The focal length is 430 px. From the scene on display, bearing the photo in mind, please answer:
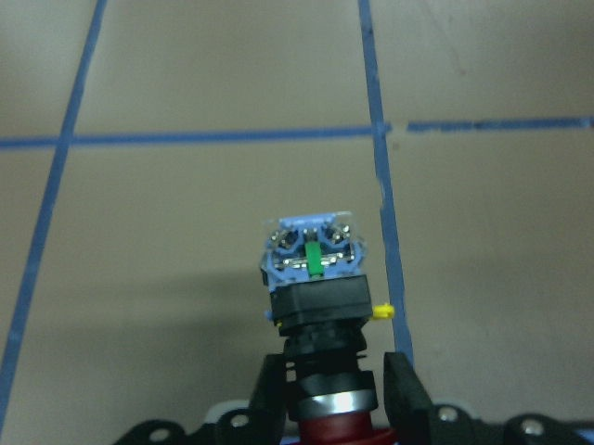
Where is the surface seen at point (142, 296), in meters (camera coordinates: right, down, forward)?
(-0.100, 0.046, 0.275)

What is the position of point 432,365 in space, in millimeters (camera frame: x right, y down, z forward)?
(78, 83, 251)

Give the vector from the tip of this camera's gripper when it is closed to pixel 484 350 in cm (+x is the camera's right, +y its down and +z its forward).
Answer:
(9.7, 1.7, 9.4)

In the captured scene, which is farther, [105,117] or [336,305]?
[105,117]

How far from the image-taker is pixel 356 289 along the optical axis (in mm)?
142

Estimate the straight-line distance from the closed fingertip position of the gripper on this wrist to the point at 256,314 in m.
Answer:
0.114

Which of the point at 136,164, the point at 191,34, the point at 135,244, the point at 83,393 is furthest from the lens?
the point at 191,34

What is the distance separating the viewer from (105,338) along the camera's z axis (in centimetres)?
26.4

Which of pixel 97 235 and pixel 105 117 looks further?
pixel 105 117

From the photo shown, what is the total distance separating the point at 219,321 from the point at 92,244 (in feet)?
0.346

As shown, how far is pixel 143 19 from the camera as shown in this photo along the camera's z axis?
0.386 meters

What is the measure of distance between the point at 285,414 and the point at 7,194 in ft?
0.939

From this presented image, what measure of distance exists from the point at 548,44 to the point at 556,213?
0.163m

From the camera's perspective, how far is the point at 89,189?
311mm

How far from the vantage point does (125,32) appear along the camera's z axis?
0.380 metres

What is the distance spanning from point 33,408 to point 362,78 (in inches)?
12.62

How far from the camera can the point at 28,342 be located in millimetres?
264

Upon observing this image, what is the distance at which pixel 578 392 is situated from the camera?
24.2cm

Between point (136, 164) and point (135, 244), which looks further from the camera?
point (136, 164)

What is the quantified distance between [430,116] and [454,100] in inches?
1.01

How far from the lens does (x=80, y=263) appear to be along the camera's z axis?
0.286 m

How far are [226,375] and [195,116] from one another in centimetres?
19.7

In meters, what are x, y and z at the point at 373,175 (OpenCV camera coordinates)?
(0.053, -0.035, 0.309)

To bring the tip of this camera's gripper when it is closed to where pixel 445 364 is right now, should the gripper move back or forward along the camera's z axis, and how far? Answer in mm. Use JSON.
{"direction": "forward", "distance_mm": 91}

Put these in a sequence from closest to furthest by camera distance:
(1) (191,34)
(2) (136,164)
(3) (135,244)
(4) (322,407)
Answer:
(4) (322,407) → (3) (135,244) → (2) (136,164) → (1) (191,34)

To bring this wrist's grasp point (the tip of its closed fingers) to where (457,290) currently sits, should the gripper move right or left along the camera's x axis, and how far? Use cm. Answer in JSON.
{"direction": "right", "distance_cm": 8.6}

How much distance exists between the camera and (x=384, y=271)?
27.7cm
